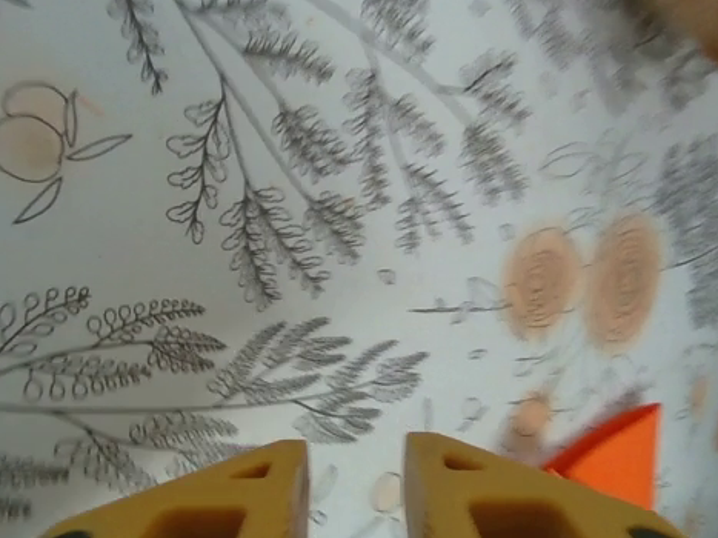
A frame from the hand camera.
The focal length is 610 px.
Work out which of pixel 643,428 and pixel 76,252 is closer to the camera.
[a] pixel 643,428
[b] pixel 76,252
[b]
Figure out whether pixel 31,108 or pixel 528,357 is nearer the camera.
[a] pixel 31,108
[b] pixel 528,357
[a]
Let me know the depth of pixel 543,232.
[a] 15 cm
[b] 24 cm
[a]
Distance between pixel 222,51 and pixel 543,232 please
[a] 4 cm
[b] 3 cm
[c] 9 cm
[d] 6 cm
[c]
